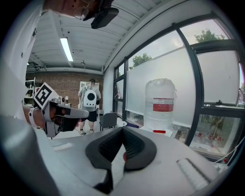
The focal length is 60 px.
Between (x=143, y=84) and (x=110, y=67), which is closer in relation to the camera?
(x=143, y=84)

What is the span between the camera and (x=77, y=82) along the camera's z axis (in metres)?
2.593

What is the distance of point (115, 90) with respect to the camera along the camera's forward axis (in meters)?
2.555

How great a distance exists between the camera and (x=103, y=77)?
130.67 inches

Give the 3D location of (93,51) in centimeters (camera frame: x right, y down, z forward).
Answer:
(-113.7, -175.1, 171.3)

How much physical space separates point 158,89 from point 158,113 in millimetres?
174

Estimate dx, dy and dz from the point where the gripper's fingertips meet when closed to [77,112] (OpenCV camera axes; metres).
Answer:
(-0.130, -0.009, 0.040)

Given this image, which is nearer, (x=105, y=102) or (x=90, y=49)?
(x=90, y=49)

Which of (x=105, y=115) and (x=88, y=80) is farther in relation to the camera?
(x=88, y=80)

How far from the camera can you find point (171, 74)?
0.736 m

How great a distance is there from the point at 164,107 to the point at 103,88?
330.3 centimetres

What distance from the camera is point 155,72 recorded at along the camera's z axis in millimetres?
1001

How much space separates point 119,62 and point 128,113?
2.054 meters

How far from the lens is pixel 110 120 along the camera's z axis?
51.19 inches

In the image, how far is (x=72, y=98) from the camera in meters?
2.491

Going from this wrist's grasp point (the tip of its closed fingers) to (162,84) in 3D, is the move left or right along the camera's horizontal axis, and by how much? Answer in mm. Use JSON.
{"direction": "right", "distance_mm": 303}

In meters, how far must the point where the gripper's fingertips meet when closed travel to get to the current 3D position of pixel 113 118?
1.301

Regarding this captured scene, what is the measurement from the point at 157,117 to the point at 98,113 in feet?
9.780

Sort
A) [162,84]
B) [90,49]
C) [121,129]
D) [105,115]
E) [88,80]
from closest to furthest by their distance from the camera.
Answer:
[121,129], [162,84], [105,115], [90,49], [88,80]

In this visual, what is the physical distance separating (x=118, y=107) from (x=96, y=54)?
2.421m

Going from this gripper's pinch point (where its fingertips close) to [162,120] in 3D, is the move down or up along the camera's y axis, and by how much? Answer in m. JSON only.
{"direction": "down", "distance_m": 0.117}

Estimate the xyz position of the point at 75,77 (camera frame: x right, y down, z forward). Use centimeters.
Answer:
(-251.7, -110.9, 249.4)

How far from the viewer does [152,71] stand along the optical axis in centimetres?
105.3

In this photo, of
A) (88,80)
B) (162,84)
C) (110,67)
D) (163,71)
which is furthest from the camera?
(88,80)

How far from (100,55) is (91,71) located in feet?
3.559

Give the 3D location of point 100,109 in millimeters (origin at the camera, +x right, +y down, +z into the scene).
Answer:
(-1292, 698, 3265)

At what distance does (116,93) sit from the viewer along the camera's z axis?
2.544m
